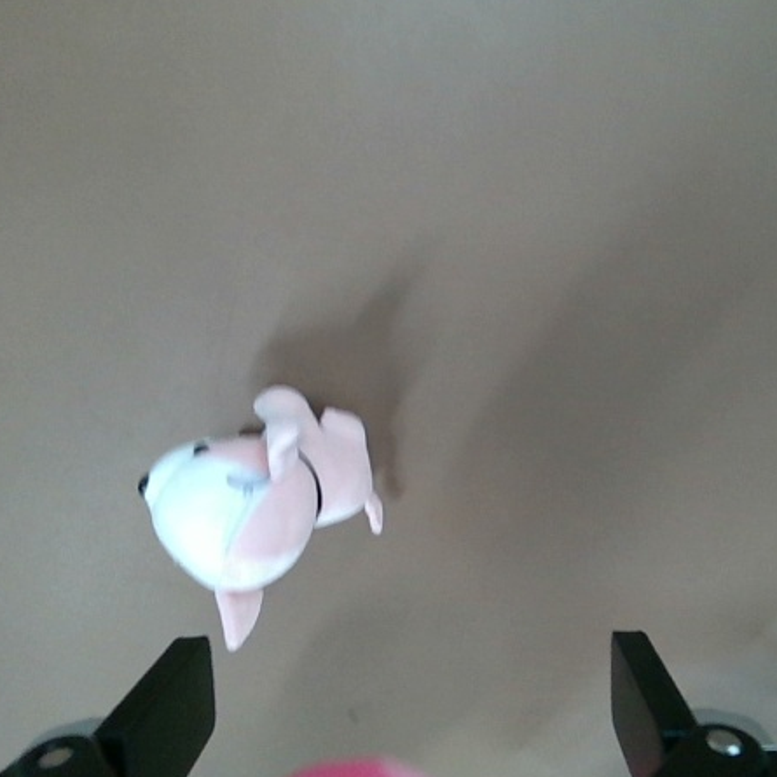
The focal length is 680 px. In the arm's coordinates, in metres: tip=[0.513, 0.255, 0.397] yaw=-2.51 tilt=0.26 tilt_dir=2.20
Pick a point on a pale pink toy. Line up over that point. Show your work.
Pale pink toy: pixel (236, 503)
Going straight down, the gripper lands at: (436, 287)
Error right in the picture ≈ -0.125 m
Error up in the picture ≈ -0.099 m
Picture right, in the arm's axes = (cos(yaw), sin(yaw)) = (cos(-2.51), sin(-2.51)) = (-0.807, -0.590)
Picture up, in the arm's axes = (-sin(yaw), cos(yaw)) = (0.590, -0.807)
Move = error right · picture right + error up · picture up = -0.125 · (-0.807, -0.590) + (-0.099) · (0.590, -0.807) = (0.042, 0.154) m
New position = tip + move = (0.513, 0.255) + (0.042, 0.154) = (0.555, 0.409) m
Length of the move = √(0.042² + 0.154²) = 0.160 m
Lined up before the move (within 0.02 m)? 0.160 ≥ 0.02, so no
